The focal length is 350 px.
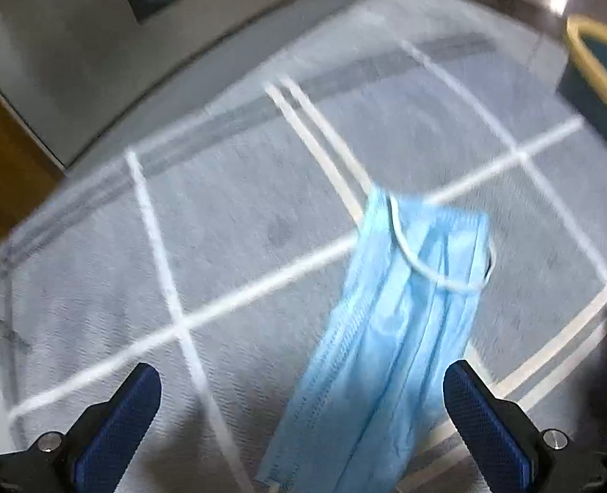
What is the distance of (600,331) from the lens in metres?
0.153

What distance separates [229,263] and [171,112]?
452 millimetres

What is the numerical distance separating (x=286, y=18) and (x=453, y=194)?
59.6cm

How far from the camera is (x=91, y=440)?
6.4 centimetres

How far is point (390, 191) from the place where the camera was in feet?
0.675

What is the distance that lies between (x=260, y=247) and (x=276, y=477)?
0.399 ft

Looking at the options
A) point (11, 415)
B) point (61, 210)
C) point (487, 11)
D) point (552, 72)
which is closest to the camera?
point (11, 415)

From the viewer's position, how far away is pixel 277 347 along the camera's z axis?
17.2cm

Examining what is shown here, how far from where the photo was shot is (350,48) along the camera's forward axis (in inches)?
25.22

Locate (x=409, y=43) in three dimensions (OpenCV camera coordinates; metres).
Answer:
(0.095, -0.184, 0.272)

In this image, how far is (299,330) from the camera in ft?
0.573

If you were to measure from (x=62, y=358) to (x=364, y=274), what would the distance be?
187 mm

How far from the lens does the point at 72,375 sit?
0.168 m

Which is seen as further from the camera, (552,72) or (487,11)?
(487,11)

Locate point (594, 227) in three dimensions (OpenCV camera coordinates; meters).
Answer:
(0.198, -0.017, 0.182)

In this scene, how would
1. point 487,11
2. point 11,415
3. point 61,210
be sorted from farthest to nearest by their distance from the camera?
point 487,11 > point 61,210 > point 11,415

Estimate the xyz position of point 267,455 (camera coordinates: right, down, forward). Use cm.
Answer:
(-1.7, 9.9, 14.7)

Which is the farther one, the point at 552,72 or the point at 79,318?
the point at 552,72

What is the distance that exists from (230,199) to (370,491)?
0.585 feet

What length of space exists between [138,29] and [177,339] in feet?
1.447

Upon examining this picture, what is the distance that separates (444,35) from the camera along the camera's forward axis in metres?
0.277

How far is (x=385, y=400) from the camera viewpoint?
0.148 m

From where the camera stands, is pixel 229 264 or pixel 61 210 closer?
pixel 229 264
